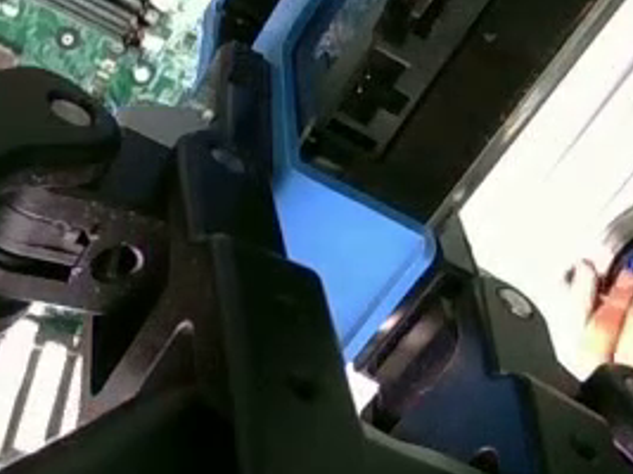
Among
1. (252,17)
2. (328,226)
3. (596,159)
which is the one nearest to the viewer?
(328,226)

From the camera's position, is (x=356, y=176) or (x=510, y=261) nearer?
(x=356, y=176)

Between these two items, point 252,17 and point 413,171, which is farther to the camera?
point 252,17

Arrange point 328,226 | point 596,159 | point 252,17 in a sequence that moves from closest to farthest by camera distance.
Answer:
point 328,226 → point 252,17 → point 596,159

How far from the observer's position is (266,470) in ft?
0.239

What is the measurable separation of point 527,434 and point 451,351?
28 millimetres

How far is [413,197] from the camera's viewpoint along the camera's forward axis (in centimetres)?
14.3

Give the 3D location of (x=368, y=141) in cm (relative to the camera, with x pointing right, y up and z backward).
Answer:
(0.8, 1.4, -14.0)

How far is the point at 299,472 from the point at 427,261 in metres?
0.067

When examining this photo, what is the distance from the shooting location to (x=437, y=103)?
13.7 cm

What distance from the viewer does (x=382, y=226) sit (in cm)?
13.4

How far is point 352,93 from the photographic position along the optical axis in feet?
0.452

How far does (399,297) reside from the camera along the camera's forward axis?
139 mm

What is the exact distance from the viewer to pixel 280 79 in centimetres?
15.4

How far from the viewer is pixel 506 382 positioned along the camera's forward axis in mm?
109

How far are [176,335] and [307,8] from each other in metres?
0.084

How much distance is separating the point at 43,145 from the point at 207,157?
0.080 ft

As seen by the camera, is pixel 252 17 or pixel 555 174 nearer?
pixel 252 17

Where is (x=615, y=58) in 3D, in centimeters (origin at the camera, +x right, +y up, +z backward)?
(15.3, 9.2, -48.6)

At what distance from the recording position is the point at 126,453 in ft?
0.251

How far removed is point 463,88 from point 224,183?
4.2 centimetres

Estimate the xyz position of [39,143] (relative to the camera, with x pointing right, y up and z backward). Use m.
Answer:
(-0.030, 0.010, -0.099)

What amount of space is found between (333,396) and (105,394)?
3.5 centimetres
